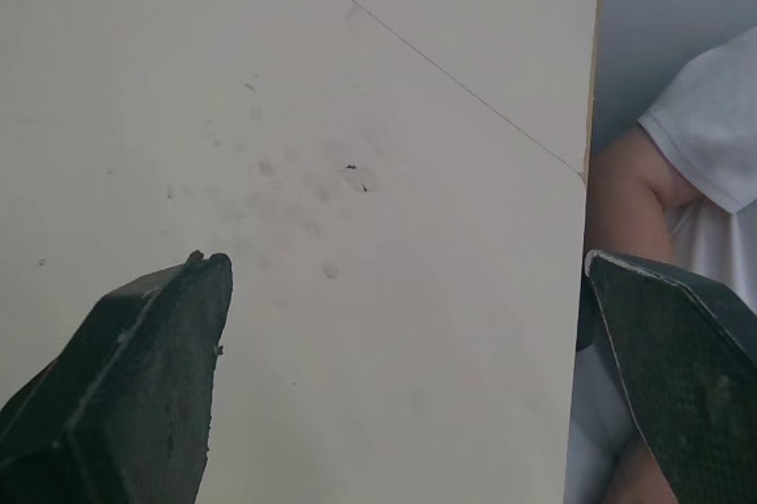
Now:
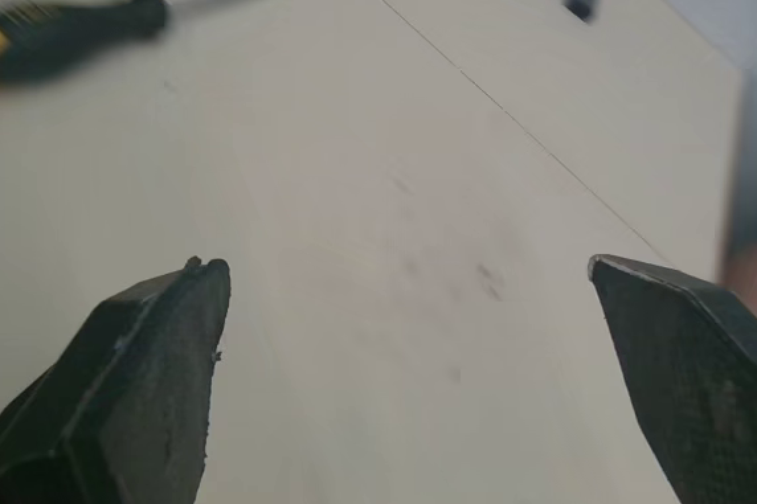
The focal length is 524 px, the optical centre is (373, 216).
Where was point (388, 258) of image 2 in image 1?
[250, 176]
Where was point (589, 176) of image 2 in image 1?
[461, 76]
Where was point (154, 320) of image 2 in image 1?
on the gripper
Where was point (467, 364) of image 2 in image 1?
[350, 273]
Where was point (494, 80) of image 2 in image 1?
out of view
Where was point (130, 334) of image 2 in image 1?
on the gripper
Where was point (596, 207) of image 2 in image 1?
[471, 105]
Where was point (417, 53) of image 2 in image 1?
out of view
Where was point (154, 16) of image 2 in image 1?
out of view
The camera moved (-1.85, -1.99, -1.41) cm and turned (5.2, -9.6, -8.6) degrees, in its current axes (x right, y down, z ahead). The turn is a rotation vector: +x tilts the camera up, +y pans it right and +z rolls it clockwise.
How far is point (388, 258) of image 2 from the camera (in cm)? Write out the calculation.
Match in image 1: (250, 176)
Lens distortion: small
With the camera's turn undone = (250, 176) rotated by (-5.2, 9.6, 8.6) degrees = (344, 213)
Parallax in y = 213 - 258 = -45 px
Pixels from centre = 213 - 216 = -3 px
Depth = (focal length × move down - pixels from centre × move ahead) / parallax = (524 × (-1.99) - (-3) × (-1.41)) / (-45) = (-1042.76 - 4.23) / (-45) = -1046.99 / (-45) = 23.3 cm
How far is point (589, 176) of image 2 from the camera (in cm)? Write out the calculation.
Match in image 1: (461, 76)
Lens distortion: small
With the camera's turn undone = (461, 76) rotated by (-5.2, 9.6, 8.6) degrees = (569, 142)
Parallax in y = 142 - 176 = -34 px
Pixels from centre = 142 - 216 = -74 px
Depth = (focal length × move down - pixels from centre × move ahead) / parallax = (524 × (-1.99) - (-74) × (-1.41)) / (-34) = (-1042.76 - 104.34) / (-34) = -1147.1 / (-34) = 33.7 cm
